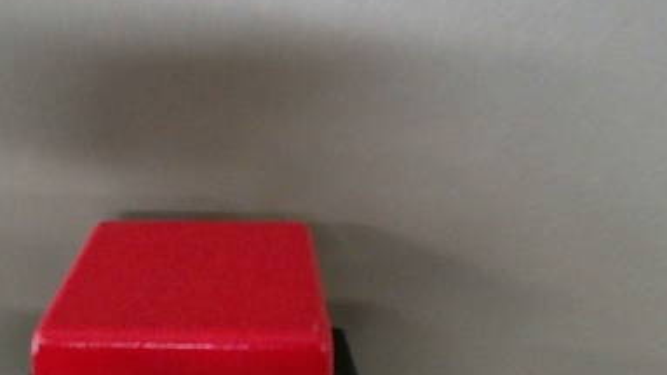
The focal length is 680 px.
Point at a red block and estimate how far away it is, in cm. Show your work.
Pixel: (185, 344)
Opposite edges: (33, 370), (331, 370)
Size in pixels = 331 - 33 = 298 px
Actual size: about 4.7 cm
Depth = focal length * actual size / size in pixels = 680 * 4.7 / 298 = 10.7 cm
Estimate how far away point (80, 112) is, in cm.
15.1
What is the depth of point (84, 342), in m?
0.105
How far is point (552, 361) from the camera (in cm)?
16.1
